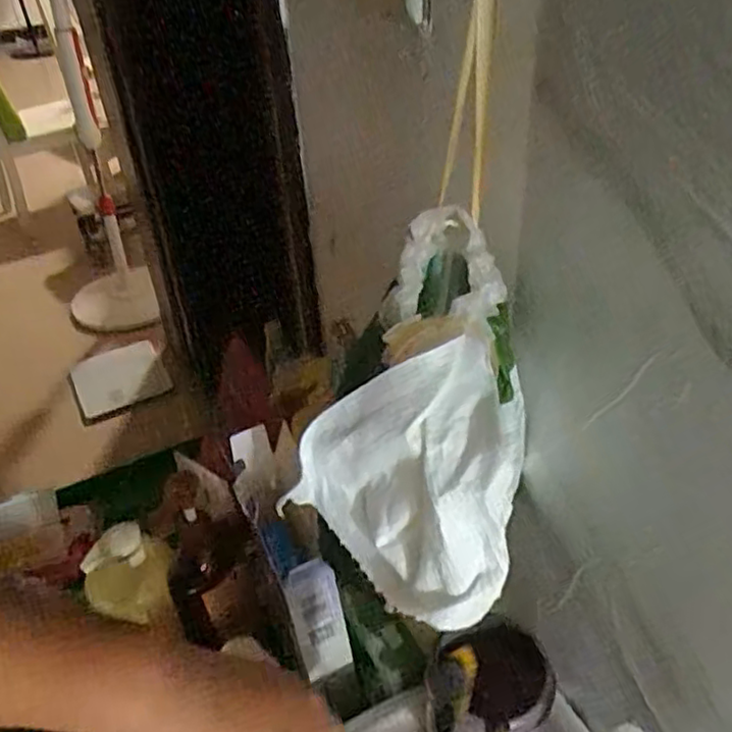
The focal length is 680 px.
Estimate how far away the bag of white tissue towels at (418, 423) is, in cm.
38.6
